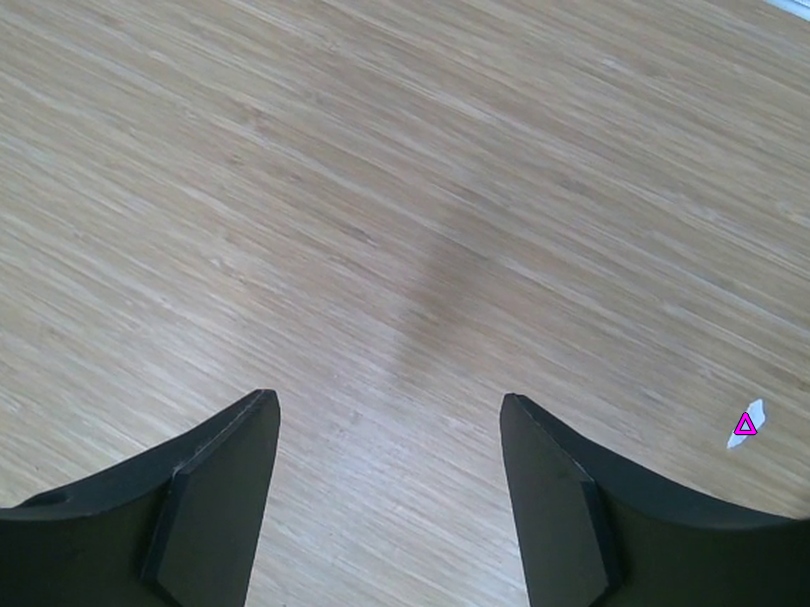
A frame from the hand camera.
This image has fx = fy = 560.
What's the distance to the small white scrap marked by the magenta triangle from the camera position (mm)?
283
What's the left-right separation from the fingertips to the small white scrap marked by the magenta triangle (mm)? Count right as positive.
+183
